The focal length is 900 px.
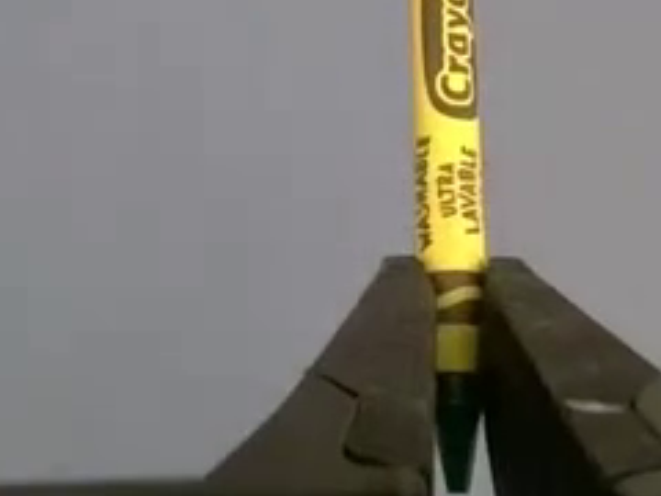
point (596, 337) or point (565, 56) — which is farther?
point (565, 56)

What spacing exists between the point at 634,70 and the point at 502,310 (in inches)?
6.77

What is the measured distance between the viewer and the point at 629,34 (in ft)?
0.79

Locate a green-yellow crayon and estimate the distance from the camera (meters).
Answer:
(444,139), 0.106 meters

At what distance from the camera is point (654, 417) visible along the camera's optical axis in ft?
0.22

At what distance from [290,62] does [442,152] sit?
118 mm

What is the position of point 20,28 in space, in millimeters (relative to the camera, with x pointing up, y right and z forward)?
(50, -71, 204)

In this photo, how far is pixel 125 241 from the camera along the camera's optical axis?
0.20m

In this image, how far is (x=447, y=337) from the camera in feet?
0.27

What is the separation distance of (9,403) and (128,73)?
7.6 cm

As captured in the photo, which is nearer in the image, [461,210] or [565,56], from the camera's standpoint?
[461,210]

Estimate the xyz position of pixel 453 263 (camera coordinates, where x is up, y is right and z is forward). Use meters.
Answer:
(-0.001, 0.014, 0.101)

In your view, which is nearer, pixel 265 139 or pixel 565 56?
pixel 265 139

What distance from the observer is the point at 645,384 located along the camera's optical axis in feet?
0.24

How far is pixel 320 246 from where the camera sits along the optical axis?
0.686 feet

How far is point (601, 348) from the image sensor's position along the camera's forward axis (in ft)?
0.26

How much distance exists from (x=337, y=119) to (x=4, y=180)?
77mm

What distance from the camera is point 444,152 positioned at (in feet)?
0.35
